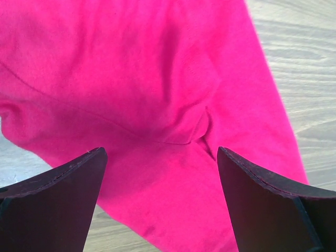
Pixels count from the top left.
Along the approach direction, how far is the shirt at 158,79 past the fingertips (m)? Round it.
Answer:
about 0.07 m
